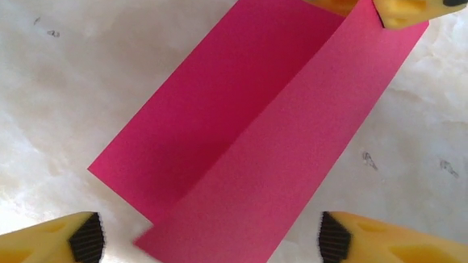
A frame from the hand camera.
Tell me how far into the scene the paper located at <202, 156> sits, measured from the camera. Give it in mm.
155
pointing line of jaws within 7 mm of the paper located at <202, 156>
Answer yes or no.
no
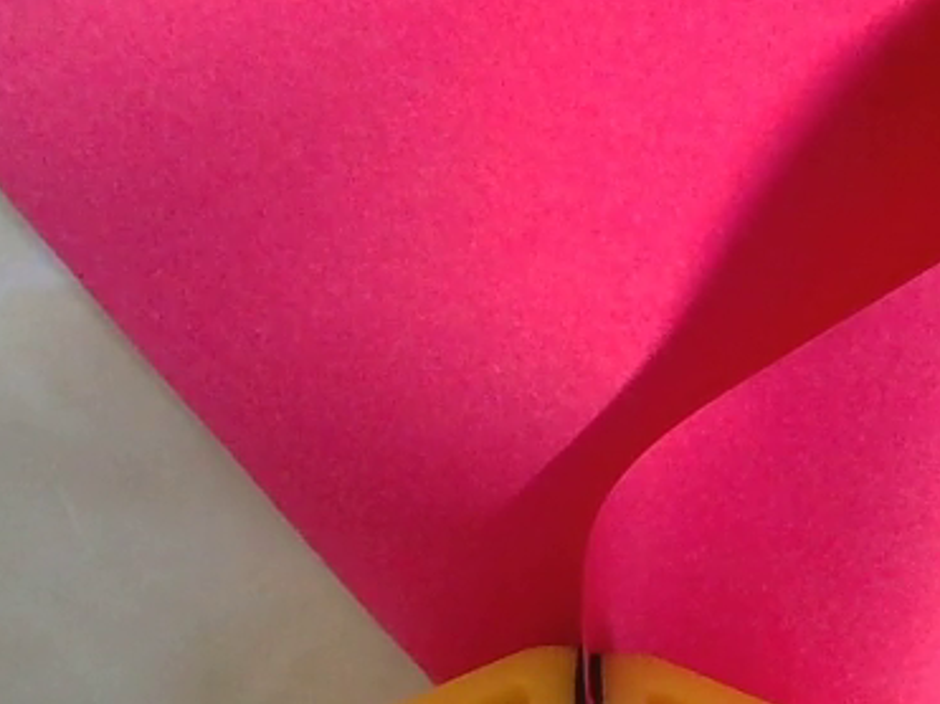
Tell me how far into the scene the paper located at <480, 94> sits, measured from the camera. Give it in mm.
81
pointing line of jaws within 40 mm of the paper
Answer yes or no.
no
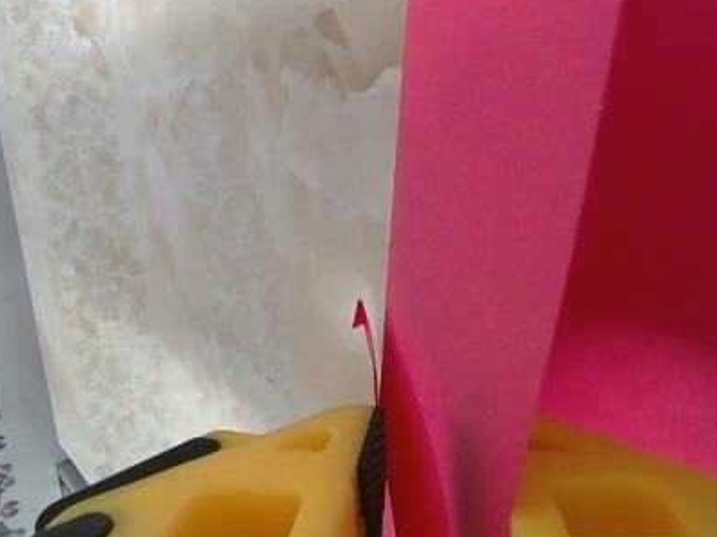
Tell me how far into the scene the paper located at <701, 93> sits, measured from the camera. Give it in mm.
87
